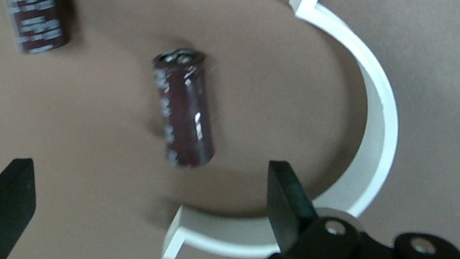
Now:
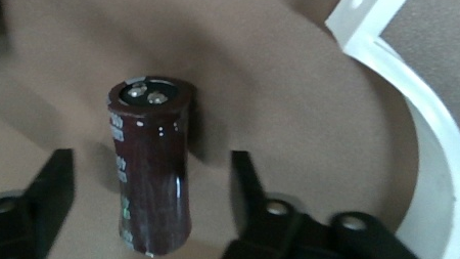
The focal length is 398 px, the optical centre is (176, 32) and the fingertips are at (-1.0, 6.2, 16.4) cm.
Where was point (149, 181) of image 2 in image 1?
[184, 114]
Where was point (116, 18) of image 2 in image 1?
[151, 13]
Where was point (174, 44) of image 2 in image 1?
[191, 26]
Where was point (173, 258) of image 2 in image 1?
[204, 177]
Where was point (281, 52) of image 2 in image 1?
[262, 24]
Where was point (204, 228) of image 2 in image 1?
[223, 157]
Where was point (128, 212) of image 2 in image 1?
[172, 136]
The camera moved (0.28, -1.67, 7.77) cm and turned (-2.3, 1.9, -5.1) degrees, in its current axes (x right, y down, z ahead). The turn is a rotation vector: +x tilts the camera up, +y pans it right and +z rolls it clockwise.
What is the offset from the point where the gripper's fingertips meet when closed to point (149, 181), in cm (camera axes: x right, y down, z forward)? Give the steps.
Same point in image 1: (184, 114)
Lens distortion: small
With the camera's turn undone = (184, 114) rotated by (2.3, -1.9, 5.1) degrees = (164, 97)
Disparity in y = 97 - 181 = -84 px
Pixels from centre = 97 - 32 = 65 px
Depth = (focal length * move down - pixels from centre * move ahead) / disparity = (398 * (-1.67) - 65 * 7.77) / (-84) = (-664.66 - 505.05) / (-84) = -1169.71 / (-84) = 13.9 cm
Right of the camera = (x - centre x) * depth / focal length = (149 - 176) * 13.9 / 398 = -0.9 cm
Down from the camera = (y - centre y) * depth / focal length = (181 - 32) * 13.9 / 398 = 5.2 cm
Offset = (right, down, depth) - fingertips = (-0.9, 5.2, 13.9) - (-1.0, 6.2, 16.4) = (0.1, -1.0, -2.5) cm
Between the fingers? maybe
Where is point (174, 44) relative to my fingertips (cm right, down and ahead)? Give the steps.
Same point in image 1: (191, 26)
Lens distortion: small
With the camera's turn undone = (191, 26) rotated by (2.3, -1.9, 5.1) degrees = (179, 11)
Disparity in y = 11 - 44 = -33 px
Pixels from centre = 11 - 32 = -21 px
Depth = (focal length * move down - pixels from centre * move ahead) / disparity = (398 * (-1.67) - (-21) * 7.77) / (-33) = (-664.66 - (-163.17)) / (-33) = -501.49 / (-33) = 15.2 cm
Right of the camera = (x - centre x) * depth / focal length = (174 - 176) * 15.2 / 398 = -0.1 cm
Down from the camera = (y - centre y) * depth / focal length = (44 - 32) * 15.2 / 398 = 0.5 cm
Offset = (right, down, depth) - fingertips = (-0.1, 0.5, 15.2) - (-1.0, 6.2, 16.4) = (0.9, -5.7, -1.2) cm
Between the fingers? no
